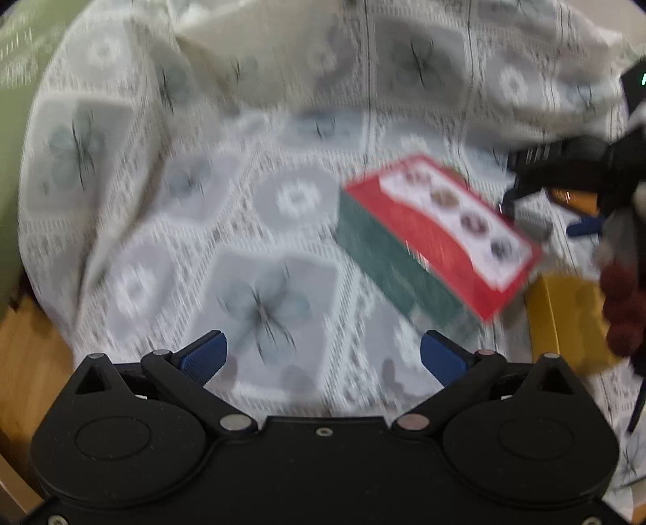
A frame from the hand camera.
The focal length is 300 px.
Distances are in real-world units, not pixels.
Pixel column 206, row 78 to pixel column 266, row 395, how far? Approximately 0.396 m
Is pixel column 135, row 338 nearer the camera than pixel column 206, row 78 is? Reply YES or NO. YES
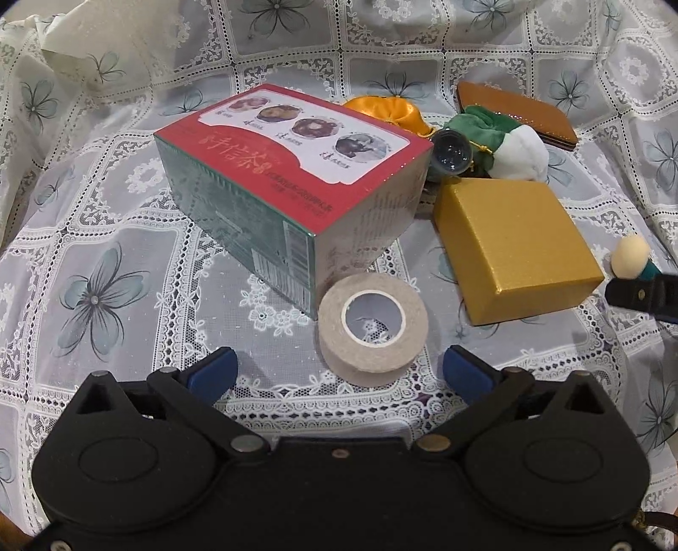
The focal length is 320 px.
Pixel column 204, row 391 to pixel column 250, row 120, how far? Approximately 0.146 m
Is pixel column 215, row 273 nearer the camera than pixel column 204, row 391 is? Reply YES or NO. NO
